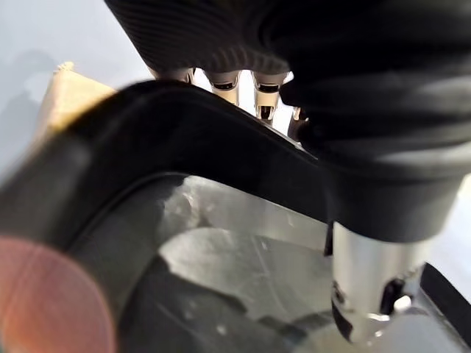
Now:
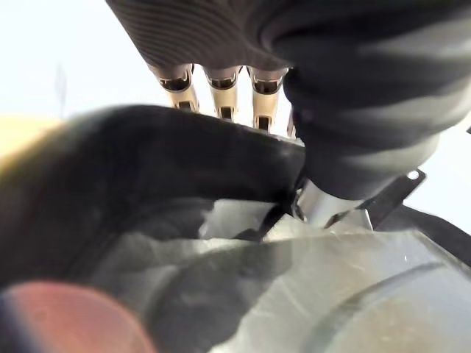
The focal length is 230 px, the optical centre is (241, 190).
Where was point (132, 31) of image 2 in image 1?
on the gripper
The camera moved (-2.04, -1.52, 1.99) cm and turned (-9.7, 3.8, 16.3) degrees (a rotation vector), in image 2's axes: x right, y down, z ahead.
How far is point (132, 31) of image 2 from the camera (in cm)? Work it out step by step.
In image 1: it moves with the camera, so can't triangulate
Depth by eye ≈ 7.6 cm
